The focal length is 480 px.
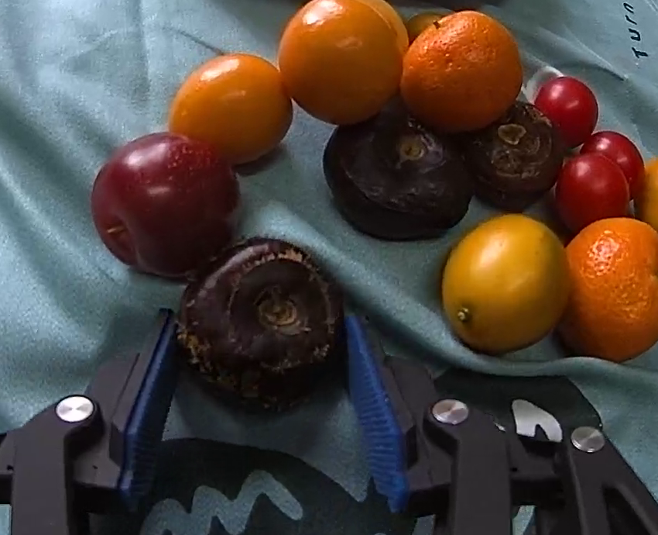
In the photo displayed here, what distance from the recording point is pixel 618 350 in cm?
12.4

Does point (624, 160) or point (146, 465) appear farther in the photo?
point (624, 160)

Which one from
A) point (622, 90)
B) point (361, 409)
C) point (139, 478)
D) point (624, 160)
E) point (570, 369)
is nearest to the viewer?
point (139, 478)

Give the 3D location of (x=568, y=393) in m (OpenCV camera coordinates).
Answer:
(0.073, 0.040, 0.129)

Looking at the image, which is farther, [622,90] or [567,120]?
[622,90]

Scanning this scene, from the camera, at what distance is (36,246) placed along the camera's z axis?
0.382 feet

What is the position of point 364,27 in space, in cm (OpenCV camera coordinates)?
(1.2, -6.6, 12.0)

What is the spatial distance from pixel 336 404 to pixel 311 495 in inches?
0.98

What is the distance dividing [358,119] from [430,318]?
60 millimetres

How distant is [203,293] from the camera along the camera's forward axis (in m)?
0.110

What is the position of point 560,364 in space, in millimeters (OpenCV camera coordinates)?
(68, 30, 126)

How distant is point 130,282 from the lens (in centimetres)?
12.0

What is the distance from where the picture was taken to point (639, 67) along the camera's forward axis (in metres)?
0.226

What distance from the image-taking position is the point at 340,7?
119 mm

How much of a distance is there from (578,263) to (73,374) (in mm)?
142

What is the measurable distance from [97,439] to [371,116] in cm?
11.4

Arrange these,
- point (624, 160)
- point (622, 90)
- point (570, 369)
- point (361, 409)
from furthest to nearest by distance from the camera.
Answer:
1. point (622, 90)
2. point (624, 160)
3. point (570, 369)
4. point (361, 409)

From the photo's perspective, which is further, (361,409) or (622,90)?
(622,90)

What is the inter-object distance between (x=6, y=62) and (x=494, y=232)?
164 mm

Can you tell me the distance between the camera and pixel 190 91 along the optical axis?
12.8 cm

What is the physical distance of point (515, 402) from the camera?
12.6cm

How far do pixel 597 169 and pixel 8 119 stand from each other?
0.199 m

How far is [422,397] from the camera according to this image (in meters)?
0.091
